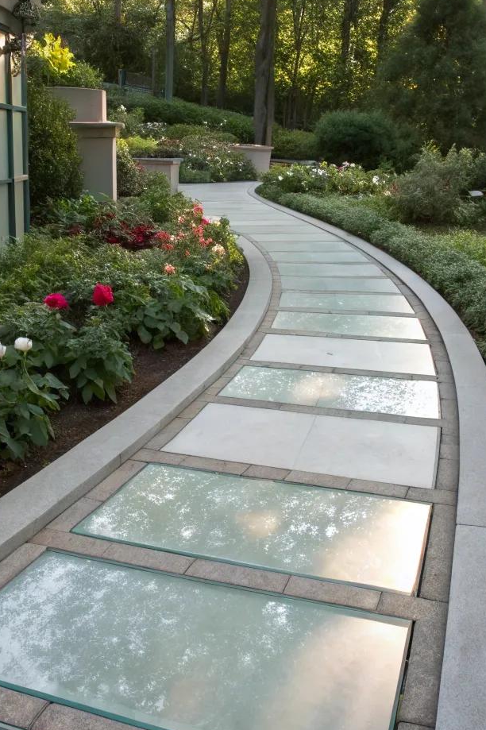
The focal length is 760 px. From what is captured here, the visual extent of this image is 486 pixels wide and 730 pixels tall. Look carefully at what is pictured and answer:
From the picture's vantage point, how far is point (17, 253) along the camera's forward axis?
5.72 meters

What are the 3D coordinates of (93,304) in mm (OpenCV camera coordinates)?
(-1048, -423, 5252)

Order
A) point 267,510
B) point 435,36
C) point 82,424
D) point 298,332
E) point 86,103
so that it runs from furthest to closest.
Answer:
1. point 435,36
2. point 86,103
3. point 298,332
4. point 82,424
5. point 267,510

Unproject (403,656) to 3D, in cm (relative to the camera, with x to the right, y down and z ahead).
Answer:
(52, 95, 257)

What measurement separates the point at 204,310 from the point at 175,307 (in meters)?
0.58

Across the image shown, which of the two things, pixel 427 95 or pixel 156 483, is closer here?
pixel 156 483

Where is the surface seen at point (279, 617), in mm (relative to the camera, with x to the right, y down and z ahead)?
(125, 892, 2746)

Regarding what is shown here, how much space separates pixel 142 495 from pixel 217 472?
1.49ft

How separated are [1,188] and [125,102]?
22.4 metres

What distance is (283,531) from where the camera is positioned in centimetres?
332

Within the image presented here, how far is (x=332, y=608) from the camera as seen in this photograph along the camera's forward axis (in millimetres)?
2818

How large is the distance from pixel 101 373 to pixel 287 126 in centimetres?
3632

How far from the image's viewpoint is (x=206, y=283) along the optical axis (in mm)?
6818

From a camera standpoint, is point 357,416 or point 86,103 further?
point 86,103

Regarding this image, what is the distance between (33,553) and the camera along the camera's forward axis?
3.10 meters

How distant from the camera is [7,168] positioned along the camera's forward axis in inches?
237

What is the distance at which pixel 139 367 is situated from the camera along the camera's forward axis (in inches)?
210

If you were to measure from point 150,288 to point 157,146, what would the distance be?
47.4 ft

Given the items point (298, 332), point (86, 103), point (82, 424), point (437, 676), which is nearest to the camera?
point (437, 676)

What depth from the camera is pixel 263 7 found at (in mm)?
24532

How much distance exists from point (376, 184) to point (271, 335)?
1062 cm

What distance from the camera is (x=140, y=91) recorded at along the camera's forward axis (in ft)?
109

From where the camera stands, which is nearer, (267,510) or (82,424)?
(267,510)
